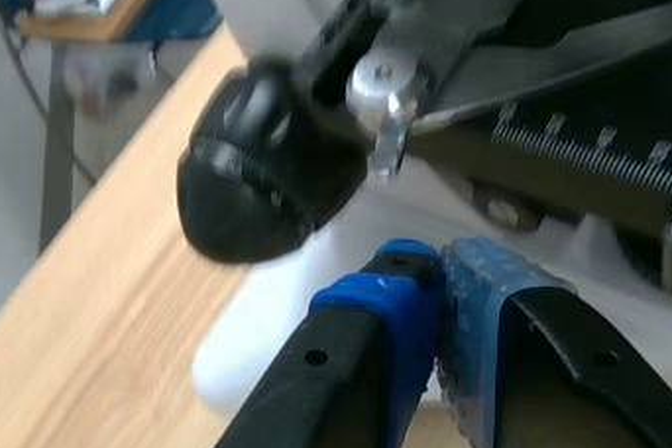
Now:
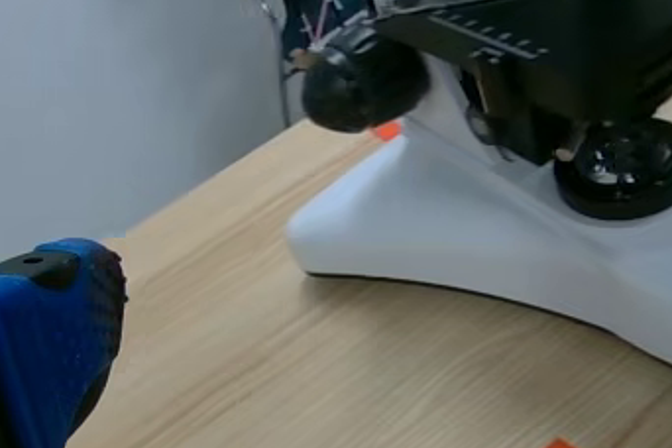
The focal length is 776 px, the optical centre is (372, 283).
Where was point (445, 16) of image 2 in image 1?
[532, 128]
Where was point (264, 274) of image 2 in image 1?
[168, 431]
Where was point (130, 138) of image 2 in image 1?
out of view
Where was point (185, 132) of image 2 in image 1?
out of view
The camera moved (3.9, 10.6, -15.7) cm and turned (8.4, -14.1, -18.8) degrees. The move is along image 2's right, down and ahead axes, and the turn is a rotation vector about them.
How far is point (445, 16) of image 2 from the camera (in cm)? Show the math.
Same point in image 1: (532, 128)
Lens distortion: small
Corrected for the turn = (532, 128) rotated by (-8.4, 14.1, 18.8) degrees = (767, 330)
Disparity in x = 767 - 445 = 322 px
Pixels from centre = 767 - 372 = 395 px
Depth = (focal length * move right - pixels from centre * move ahead) / disparity = (776 * 3.9 - 395 * (-15.7)) / 322 = (3026.4 - (-6201.5)) / 322 = 9227.9 / 322 = 28.7 cm
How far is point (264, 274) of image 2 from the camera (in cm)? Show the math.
Same point in image 1: (168, 431)
Lens distortion: small
Corrected for the turn = (168, 431) rotated by (-8.4, 14.1, 18.8) degrees = (302, 499)
Disparity in y = 499 - 274 = 225 px
Pixels from centre = 499 - 283 = 216 px
Depth = (focal length * move down - pixels from centre * move ahead) / disparity = (776 * 10.6 - 216 * (-15.7)) / 225 = (8225.6 - (-3391.2)) / 225 = 11616.8 / 225 = 51.6 cm
